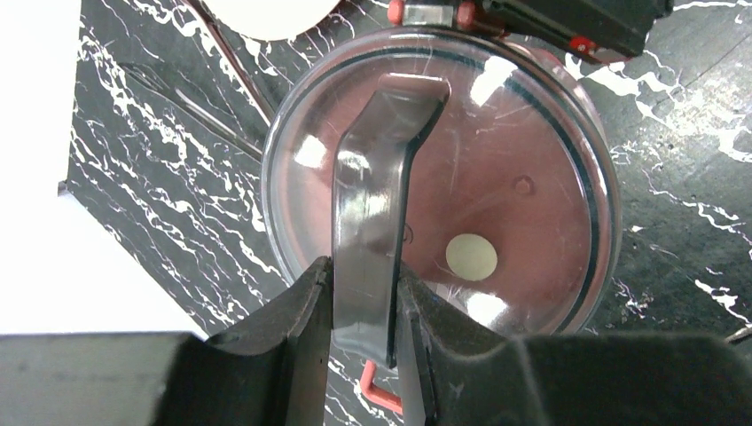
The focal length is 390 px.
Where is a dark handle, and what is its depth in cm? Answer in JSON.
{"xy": [385, 137], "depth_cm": 10.8}
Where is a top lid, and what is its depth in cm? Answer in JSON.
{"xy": [510, 244], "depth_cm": 14.3}
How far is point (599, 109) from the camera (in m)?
0.256
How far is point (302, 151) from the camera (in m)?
0.158
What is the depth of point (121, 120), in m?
0.505
